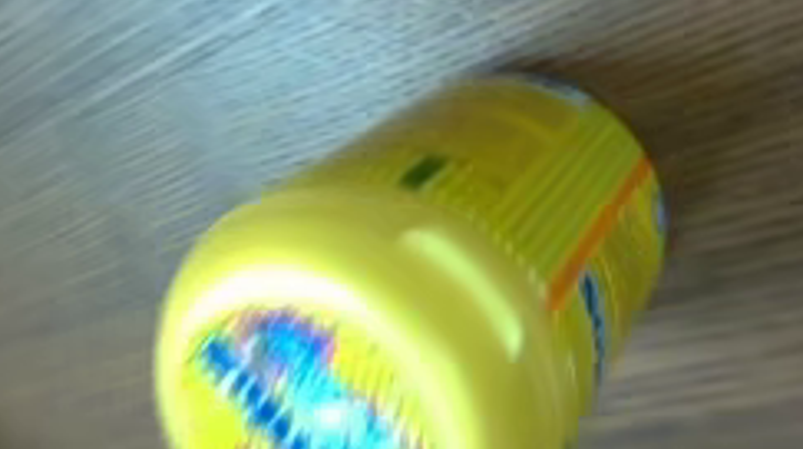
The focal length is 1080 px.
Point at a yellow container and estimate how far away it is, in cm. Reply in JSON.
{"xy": [404, 302], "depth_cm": 12.7}
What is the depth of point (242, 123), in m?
0.24
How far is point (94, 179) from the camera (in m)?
0.27
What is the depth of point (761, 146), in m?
0.19
